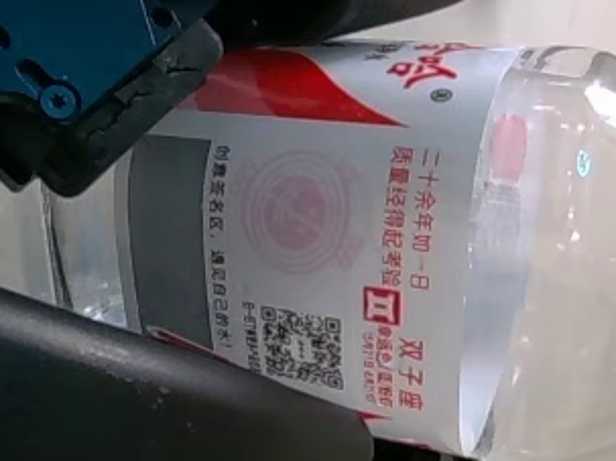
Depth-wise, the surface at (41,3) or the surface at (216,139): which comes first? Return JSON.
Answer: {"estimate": "surface at (41,3)"}
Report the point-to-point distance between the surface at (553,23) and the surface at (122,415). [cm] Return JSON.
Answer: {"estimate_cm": 45.1}
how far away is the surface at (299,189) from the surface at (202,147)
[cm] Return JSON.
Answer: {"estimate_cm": 1.4}
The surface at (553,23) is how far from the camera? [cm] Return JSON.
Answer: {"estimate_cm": 46.4}
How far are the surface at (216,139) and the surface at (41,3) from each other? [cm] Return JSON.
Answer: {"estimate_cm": 2.7}
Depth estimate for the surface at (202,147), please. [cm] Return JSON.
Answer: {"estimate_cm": 9.5}
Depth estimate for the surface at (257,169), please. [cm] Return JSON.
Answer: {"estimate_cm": 9.2}
